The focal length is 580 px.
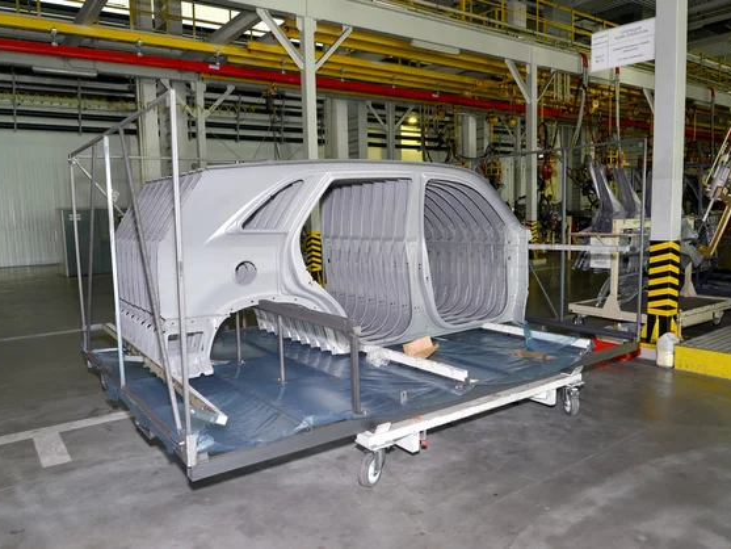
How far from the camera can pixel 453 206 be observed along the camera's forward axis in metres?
5.50

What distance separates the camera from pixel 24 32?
28.7 ft

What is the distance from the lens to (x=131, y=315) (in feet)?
13.6

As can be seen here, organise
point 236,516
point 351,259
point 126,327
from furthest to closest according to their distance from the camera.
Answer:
point 351,259 → point 126,327 → point 236,516

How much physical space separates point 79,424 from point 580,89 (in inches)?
488

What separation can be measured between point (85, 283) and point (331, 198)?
34.6 feet

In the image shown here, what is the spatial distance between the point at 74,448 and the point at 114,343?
108 inches

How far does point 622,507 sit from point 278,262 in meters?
2.39

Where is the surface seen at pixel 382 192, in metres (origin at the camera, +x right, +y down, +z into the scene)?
(0.14, -0.68, 4.84)

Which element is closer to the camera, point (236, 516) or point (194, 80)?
point (236, 516)

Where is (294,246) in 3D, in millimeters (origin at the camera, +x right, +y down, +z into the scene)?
(-464, -184, 3811)

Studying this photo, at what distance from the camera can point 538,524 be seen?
2.85 m

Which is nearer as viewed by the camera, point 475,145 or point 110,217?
point 110,217

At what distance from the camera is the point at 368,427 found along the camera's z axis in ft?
10.7

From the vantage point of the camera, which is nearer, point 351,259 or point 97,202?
point 351,259

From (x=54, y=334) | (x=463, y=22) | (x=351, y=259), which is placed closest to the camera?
(x=351, y=259)

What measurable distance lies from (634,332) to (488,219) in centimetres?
186

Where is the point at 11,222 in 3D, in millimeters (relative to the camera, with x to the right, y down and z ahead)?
(-10037, -1468, 16379)

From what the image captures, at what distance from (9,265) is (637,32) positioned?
55.6 feet

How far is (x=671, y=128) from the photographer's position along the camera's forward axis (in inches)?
217

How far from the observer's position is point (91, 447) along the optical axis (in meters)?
3.89

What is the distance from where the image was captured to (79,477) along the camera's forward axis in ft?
11.3

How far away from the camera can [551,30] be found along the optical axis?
17739 mm
